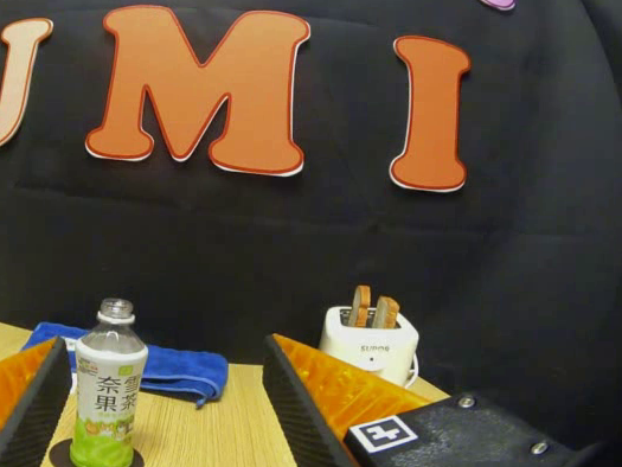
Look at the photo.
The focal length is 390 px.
Between the spot at pixel (x=224, y=324) and the blue towel at (x=171, y=369), the one that lies farther from the camera is the spot at pixel (x=224, y=324).
Of the spot at pixel (x=290, y=360) and the white toaster at (x=373, y=343), the camera is closer to the spot at pixel (x=290, y=360).
The direct distance between the white toaster at (x=373, y=343) and the spot at pixel (x=290, y=360) works out to 12 inches.
Between the spot at pixel (x=301, y=24) and the blue towel at (x=171, y=369), the distance is 25 inches.
Looking through the camera, the spot at pixel (x=301, y=24) is about 21 inches away.
From the viewpoint of this photo, the spot at pixel (x=418, y=241) is 23 inches away.
From where the picture was taken, the spot at pixel (x=155, y=276) is about 21 inches away.
